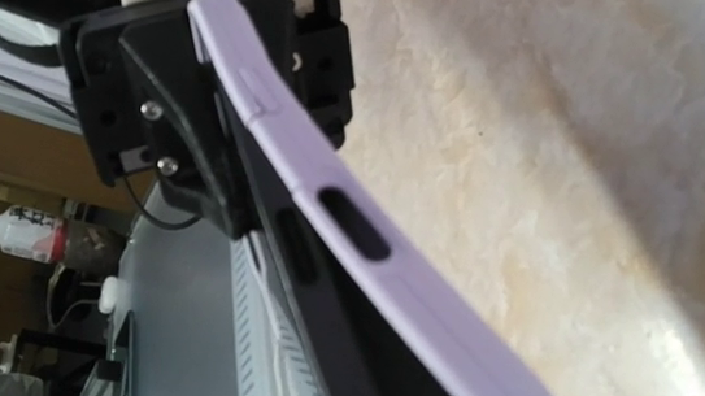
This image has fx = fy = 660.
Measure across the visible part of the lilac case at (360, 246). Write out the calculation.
Physical span ≈ 1.1 cm
Endpoints: (339, 263), (392, 221)
Span in the image = √((392 − 339)² + (263 − 221)²) = 68 px
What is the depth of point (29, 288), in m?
5.252
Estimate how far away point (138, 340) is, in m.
0.747
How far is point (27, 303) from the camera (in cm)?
521.1
